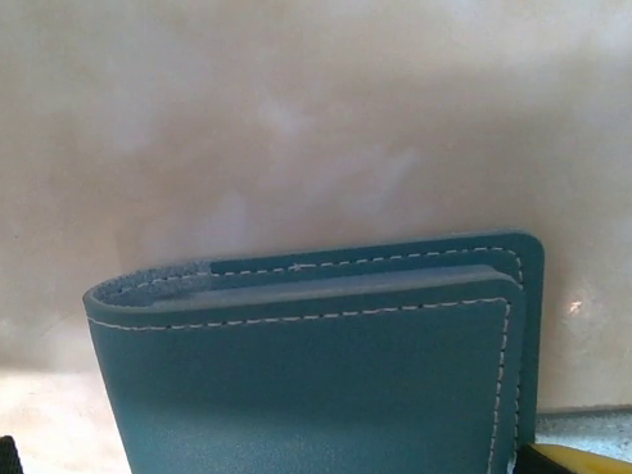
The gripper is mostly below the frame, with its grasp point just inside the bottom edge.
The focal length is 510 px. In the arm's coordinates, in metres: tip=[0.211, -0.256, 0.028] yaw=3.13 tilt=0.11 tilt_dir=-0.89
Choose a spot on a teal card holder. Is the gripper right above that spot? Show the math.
Teal card holder: at (323, 406)
Where the gripper would land: (265, 466)
Gap right in the image ≈ 0.010 m
Gap up in the image ≈ 0.015 m
Image right, in the arm's axes = (cos(yaw), sin(yaw)) = (cos(3.13), sin(3.13)) = (-1.000, 0.012)
Image up, in the arm's axes = (-sin(yaw), cos(yaw)) = (-0.012, -1.000)
Move = gap right × image right + gap up × image up = 0.010 × (-1.000, 0.012) + 0.015 × (-0.012, -1.000) = (-0.010, -0.015) m
Goal = tip + move = (0.211, -0.256) + (-0.010, -0.015) = (0.201, -0.271) m
Length of the move = √((-0.010)² + (-0.015)²) = 0.018 m
Lined up (within 0.02 m)? 0.018 < 0.02, so yes
